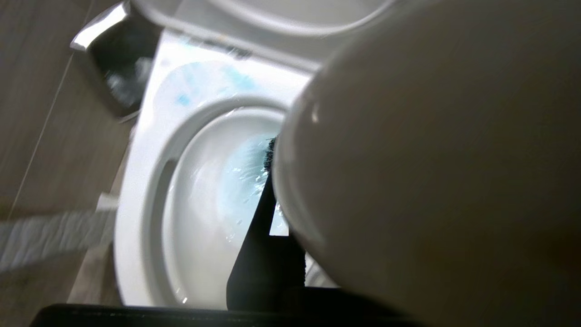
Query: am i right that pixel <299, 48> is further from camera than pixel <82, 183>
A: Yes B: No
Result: B
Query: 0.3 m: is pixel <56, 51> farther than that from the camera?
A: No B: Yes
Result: B
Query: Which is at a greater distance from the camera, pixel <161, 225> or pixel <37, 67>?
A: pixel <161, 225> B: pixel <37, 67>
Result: B
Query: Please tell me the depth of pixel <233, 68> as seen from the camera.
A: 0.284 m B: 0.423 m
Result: B
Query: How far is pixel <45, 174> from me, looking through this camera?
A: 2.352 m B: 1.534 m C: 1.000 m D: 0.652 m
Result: D
